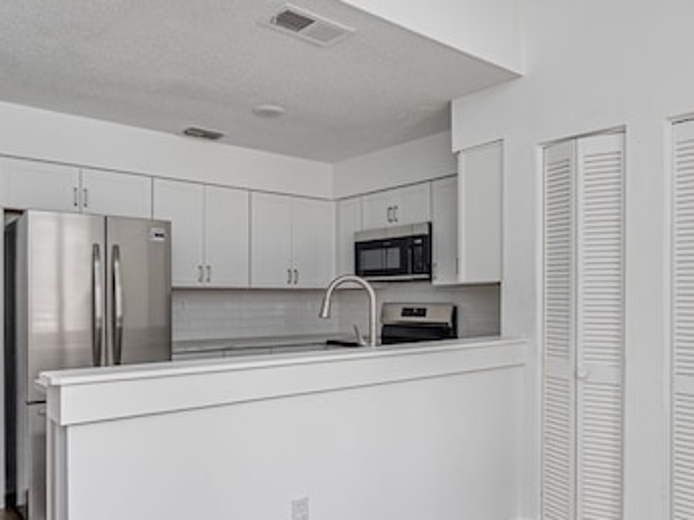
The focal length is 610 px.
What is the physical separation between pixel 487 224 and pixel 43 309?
2520 mm

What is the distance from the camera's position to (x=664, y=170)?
2.64 m

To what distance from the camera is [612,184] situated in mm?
2849

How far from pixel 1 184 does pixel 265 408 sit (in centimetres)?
255

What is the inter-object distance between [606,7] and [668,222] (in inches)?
42.0

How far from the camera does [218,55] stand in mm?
2997

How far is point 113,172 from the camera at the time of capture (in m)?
4.18

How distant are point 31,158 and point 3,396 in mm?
1460

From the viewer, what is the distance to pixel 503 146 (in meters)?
3.35

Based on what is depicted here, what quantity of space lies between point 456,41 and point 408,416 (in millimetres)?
1732

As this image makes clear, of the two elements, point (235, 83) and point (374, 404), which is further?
point (235, 83)

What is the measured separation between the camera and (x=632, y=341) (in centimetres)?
270

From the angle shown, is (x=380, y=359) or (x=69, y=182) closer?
(x=380, y=359)

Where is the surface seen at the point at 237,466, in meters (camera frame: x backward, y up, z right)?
(-2.09, -0.72, -0.38)

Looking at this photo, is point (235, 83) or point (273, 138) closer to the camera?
point (235, 83)

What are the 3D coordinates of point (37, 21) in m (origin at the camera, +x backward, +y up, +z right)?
(-2.65, 0.98, -1.28)

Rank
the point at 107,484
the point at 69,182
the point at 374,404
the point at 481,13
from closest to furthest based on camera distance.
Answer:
the point at 107,484 → the point at 374,404 → the point at 481,13 → the point at 69,182

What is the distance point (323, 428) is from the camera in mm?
2338

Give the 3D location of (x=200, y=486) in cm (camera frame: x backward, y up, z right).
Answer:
(-200, -75, -48)

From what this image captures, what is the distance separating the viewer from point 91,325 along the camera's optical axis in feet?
11.9

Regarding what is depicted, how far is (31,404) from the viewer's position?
3476 millimetres

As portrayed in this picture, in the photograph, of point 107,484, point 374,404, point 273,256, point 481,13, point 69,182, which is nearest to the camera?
point 107,484

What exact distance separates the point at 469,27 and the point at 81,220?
7.79 ft
